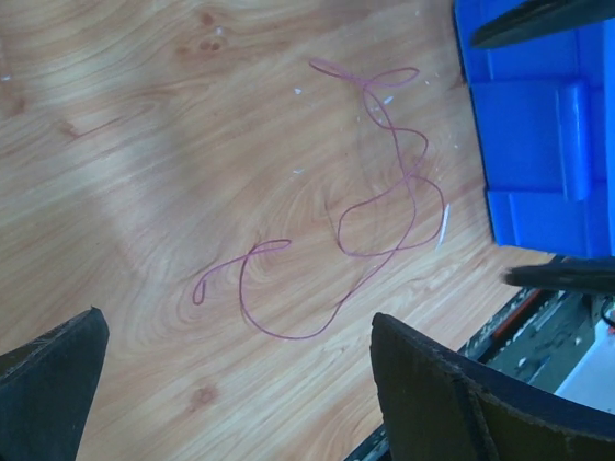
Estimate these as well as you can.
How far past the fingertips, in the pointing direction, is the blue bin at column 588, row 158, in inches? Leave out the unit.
5.8
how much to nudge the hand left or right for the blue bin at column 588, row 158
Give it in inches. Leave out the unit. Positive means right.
8.2
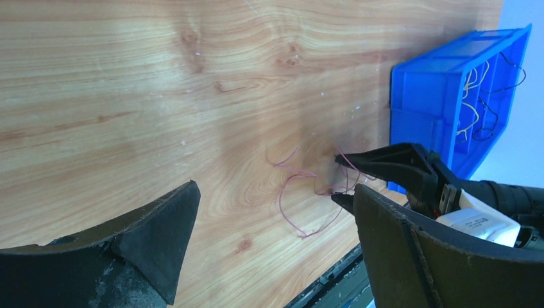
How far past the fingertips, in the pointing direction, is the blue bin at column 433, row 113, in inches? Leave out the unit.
6.8
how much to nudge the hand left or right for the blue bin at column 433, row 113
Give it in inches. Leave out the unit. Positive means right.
7.5
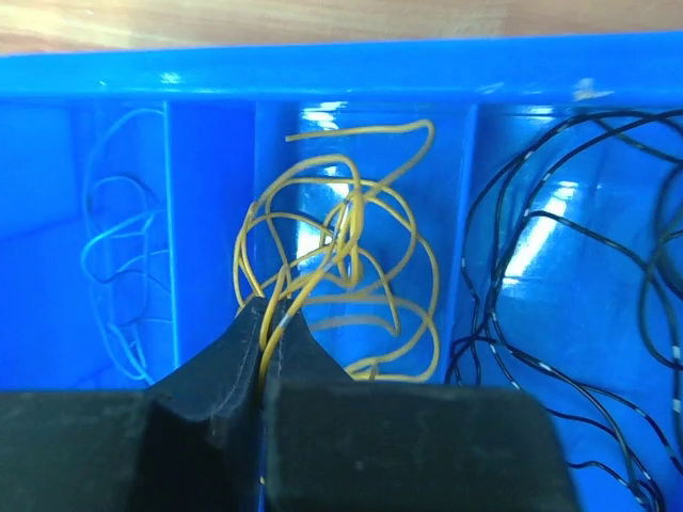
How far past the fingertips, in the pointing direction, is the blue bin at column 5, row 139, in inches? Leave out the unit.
2.4
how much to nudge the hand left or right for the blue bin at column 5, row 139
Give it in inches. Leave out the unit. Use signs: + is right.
-3.9
